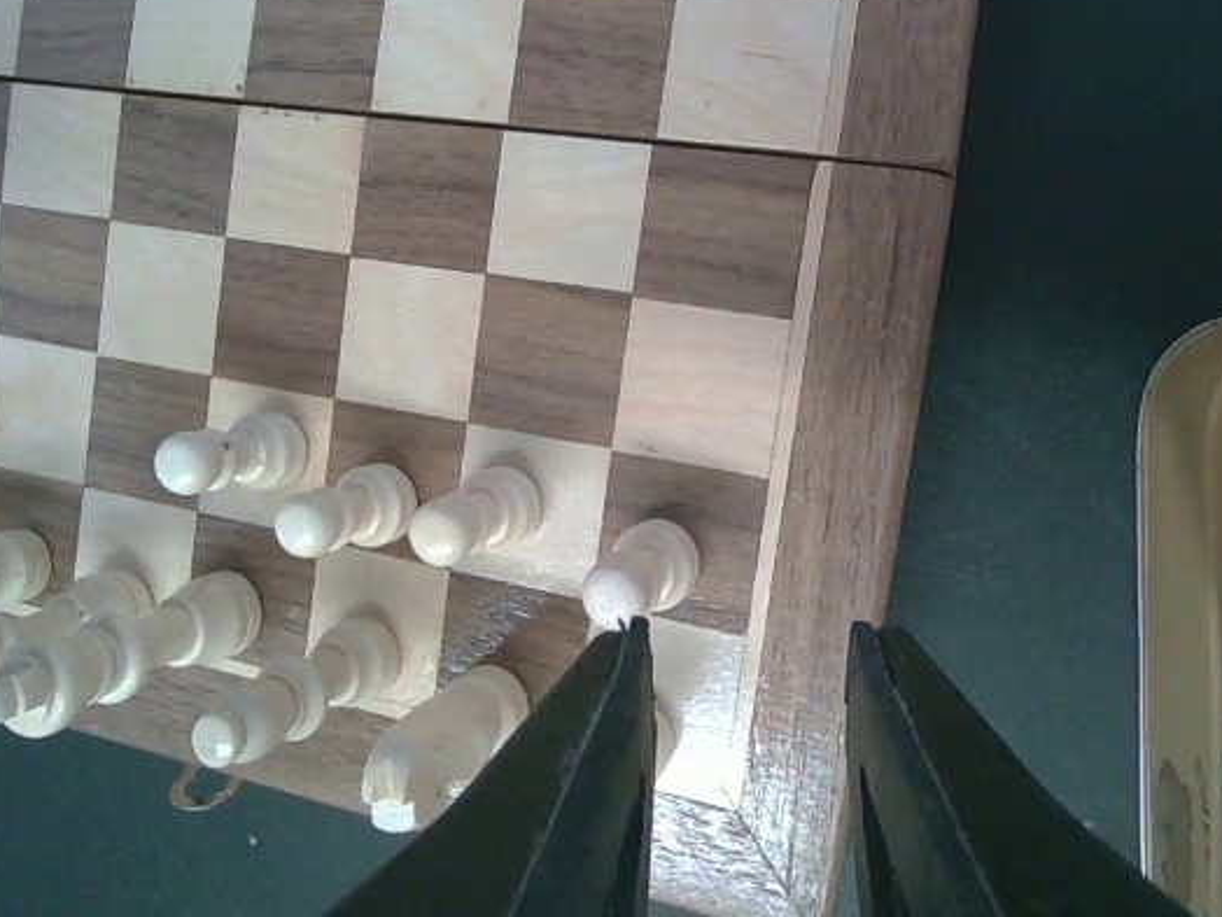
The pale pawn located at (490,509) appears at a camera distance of 0.16 meters.
